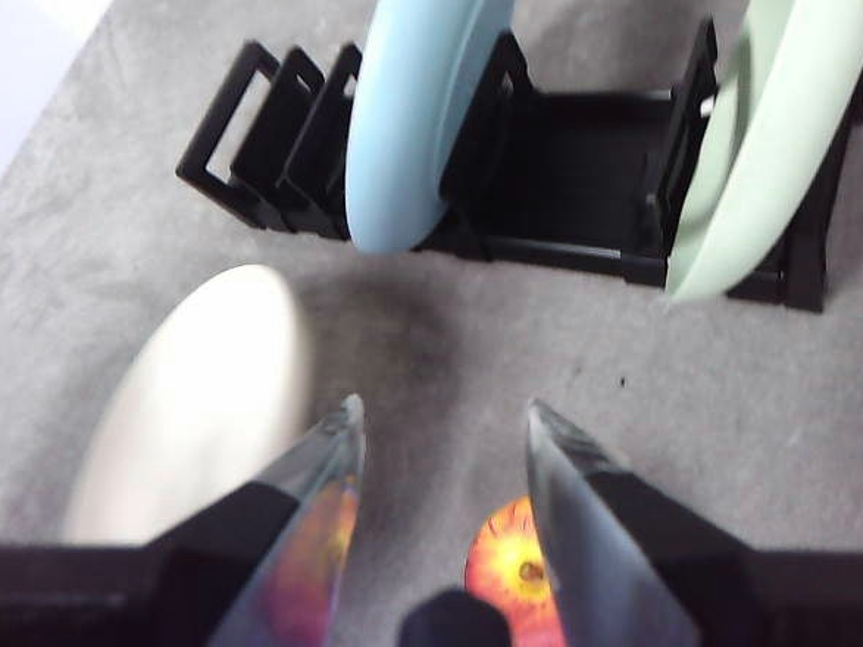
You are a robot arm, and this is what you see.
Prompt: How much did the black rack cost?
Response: The photo can't tell me its price.

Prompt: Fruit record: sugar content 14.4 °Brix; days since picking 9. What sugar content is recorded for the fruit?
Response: 14.4 °Brix

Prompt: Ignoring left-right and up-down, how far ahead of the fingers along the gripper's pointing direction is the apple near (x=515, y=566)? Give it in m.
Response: Around 0.091 m forward.

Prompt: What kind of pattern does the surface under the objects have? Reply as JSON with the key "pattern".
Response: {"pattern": "mottled"}

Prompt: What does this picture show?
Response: A gripper's two jaws reach over a grey surface with a red and yellow apple, a whitish oval object, and a black rack holding blue and green dishes.

